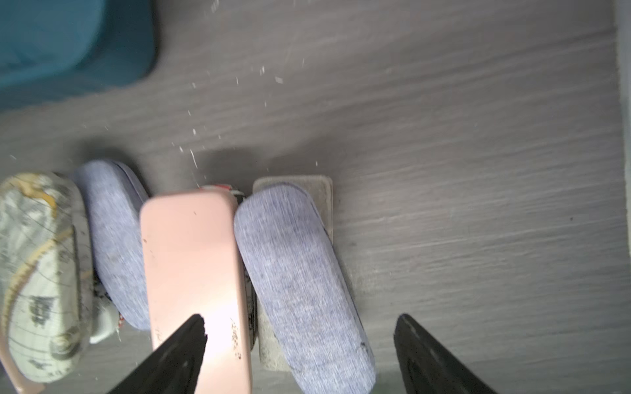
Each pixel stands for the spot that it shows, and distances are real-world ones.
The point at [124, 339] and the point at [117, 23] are 11 inches apart.
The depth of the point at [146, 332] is 10 inches.
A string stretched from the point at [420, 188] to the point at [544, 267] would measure 5 inches.
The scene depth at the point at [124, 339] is 10 inches.
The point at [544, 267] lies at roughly 8 inches from the camera.
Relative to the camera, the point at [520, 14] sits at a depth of 7 inches.
